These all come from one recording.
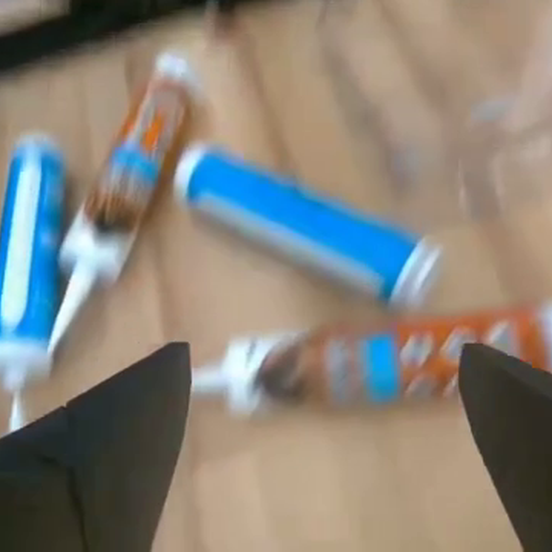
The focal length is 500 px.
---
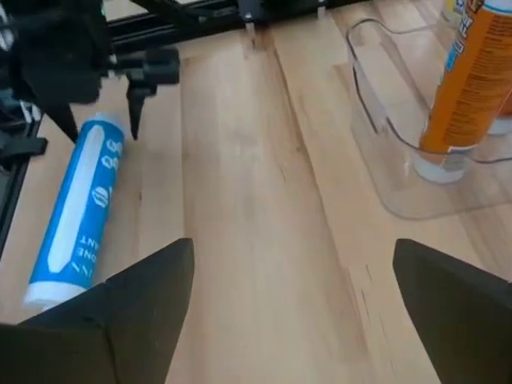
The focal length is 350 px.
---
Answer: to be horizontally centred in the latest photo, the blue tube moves right.
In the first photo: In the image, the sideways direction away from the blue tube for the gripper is left.
